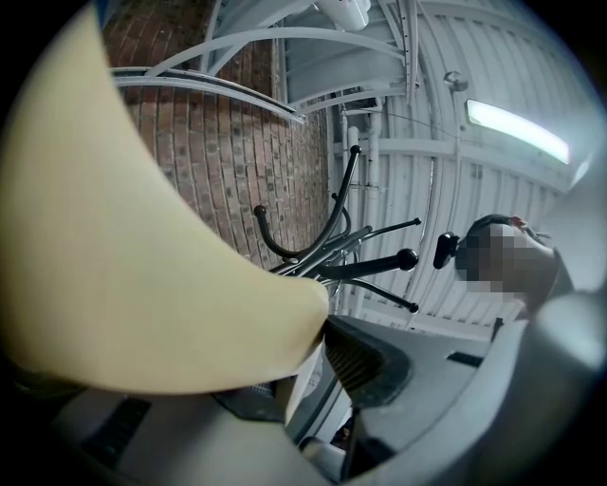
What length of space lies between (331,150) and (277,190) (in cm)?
86.4

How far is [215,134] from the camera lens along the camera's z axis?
1.401 feet

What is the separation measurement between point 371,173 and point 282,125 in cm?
75.6

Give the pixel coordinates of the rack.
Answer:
(326,255)

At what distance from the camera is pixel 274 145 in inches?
27.22

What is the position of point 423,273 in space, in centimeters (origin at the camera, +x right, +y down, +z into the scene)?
(137.0, 33.8, 139.7)

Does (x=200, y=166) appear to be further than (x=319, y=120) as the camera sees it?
No

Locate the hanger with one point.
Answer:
(124, 266)

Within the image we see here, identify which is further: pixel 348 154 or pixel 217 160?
pixel 348 154

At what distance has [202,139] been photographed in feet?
1.29

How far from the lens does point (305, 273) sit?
167mm

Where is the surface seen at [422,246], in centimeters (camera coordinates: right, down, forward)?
(126.6, 1.4, 132.2)

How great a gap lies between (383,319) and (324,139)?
8.059 ft

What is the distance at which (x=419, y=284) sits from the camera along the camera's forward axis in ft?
4.78

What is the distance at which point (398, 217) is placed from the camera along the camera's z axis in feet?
4.54

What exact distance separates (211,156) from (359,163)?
1.33m

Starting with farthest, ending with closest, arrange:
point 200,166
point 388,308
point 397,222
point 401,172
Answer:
point 388,308 → point 397,222 → point 401,172 → point 200,166

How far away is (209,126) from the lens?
394mm

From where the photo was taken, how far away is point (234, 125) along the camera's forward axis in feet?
1.57
